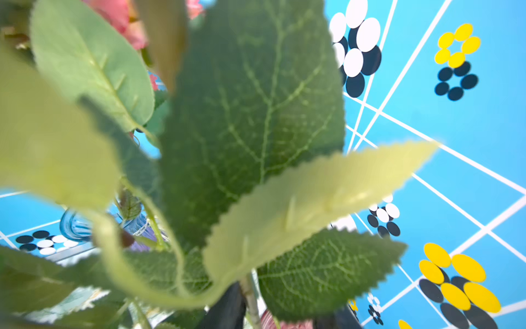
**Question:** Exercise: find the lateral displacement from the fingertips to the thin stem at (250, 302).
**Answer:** left 0.010 metres

